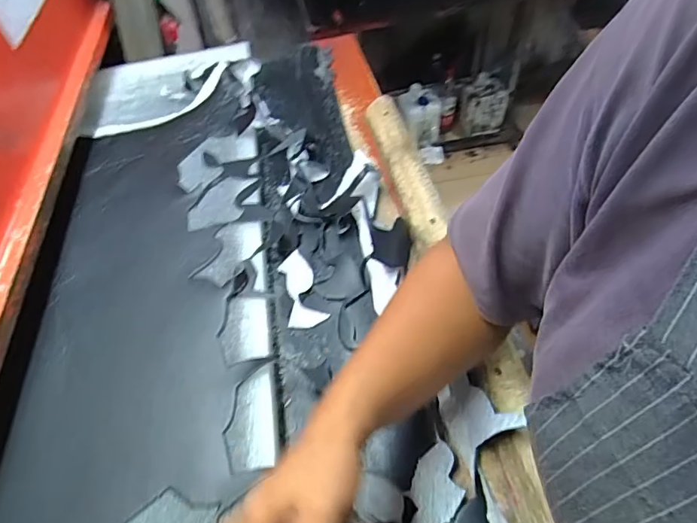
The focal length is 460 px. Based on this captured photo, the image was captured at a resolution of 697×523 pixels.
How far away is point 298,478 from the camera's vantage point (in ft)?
0.901

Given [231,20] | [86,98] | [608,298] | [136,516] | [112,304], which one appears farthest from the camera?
[231,20]

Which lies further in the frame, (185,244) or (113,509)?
(185,244)

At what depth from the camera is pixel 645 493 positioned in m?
0.209

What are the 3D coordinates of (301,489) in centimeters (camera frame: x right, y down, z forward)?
(-2.9, 13.7, 26.7)

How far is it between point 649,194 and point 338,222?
419mm

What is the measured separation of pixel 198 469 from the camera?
0.389 metres

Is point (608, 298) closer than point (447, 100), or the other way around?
point (608, 298)

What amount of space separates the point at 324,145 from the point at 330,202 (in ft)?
0.433

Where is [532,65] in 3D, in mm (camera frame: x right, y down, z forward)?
(849, -912, 2350)

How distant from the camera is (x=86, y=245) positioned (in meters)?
0.590

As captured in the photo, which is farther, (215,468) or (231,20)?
(231,20)

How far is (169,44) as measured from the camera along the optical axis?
4.002ft

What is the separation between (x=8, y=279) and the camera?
456 millimetres

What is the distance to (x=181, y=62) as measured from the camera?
87.3 cm

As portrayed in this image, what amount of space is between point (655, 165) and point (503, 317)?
0.176 metres

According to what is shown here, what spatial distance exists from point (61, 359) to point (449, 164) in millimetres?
2035

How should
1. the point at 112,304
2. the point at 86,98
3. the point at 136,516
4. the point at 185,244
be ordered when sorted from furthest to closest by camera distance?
the point at 86,98 > the point at 185,244 > the point at 112,304 > the point at 136,516

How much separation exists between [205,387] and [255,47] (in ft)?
6.893

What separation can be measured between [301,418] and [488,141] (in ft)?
6.943

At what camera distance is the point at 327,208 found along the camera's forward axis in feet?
2.110

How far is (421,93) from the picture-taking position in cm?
223.4

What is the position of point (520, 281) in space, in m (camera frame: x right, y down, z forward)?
(0.120, 0.015, 0.342)
